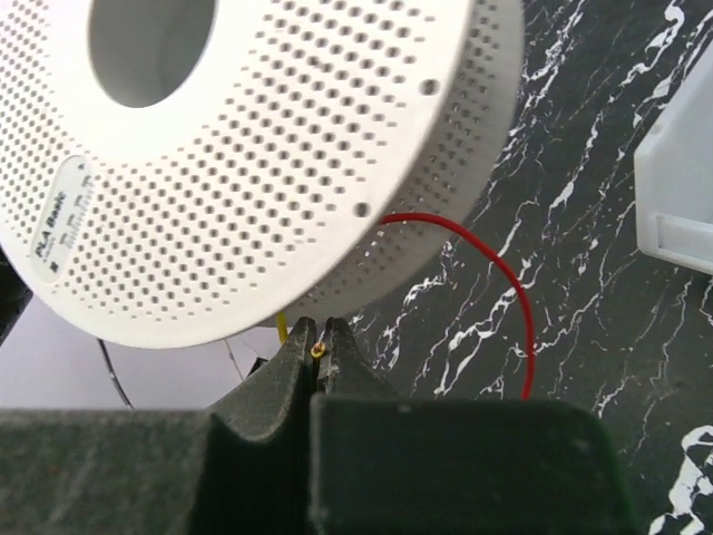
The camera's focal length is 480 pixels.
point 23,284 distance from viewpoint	29.3 centimeters
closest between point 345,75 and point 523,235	point 345,75
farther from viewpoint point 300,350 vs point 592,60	point 592,60
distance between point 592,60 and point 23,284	53.0 centimeters
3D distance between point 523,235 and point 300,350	38.0 centimeters
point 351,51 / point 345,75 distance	0.5 centimeters
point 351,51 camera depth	11.4 centimeters
